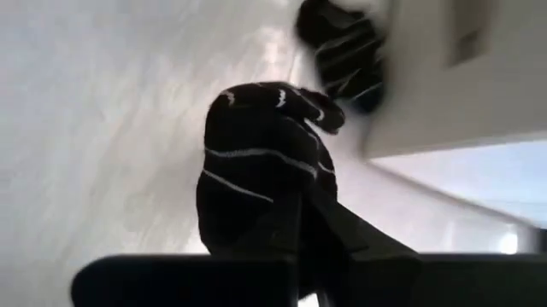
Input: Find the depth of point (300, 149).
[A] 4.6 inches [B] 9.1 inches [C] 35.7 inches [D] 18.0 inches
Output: [A]
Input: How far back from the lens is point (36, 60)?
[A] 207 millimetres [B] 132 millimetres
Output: [A]
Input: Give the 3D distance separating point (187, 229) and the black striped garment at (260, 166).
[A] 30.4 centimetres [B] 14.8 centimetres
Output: [B]
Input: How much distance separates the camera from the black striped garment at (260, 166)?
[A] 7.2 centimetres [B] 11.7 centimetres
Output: [B]
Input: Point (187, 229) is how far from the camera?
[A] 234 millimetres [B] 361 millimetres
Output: [A]
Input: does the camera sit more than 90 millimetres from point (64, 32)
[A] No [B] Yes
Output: [B]
